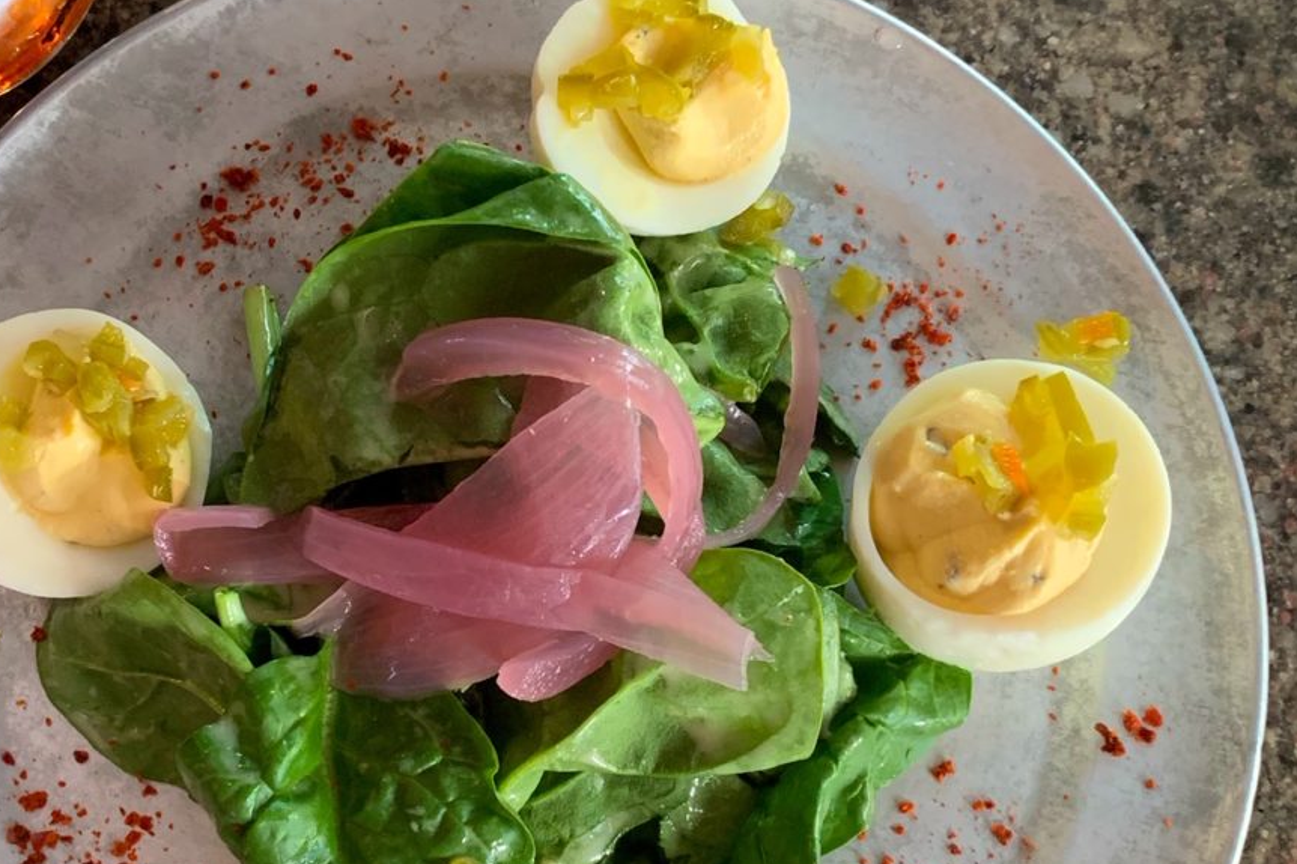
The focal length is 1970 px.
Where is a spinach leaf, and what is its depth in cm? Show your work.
Position in the image: (434, 282)
Opposite edges: (239, 476), (605, 212)
Size in the image = √((605 - 239)² + (476 - 212)²) = 451 px
Physical size ≈ 6.2 cm
Distance = focal length · physical size / size in the image = 1970 · 6.2 / 451 = 27.1 cm
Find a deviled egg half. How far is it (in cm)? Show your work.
Position in the image: (1007, 514)
Opposite edges: (859, 584), (1156, 446)
Size in the image = √((1156 - 859)² + (584 - 446)²) = 327 px
Physical size ≈ 4.6 cm
Distance = focal length · physical size / size in the image = 1970 · 4.6 / 327 = 27.7 cm
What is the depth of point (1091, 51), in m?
0.315
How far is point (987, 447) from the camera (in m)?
0.270
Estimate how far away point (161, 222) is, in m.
0.295
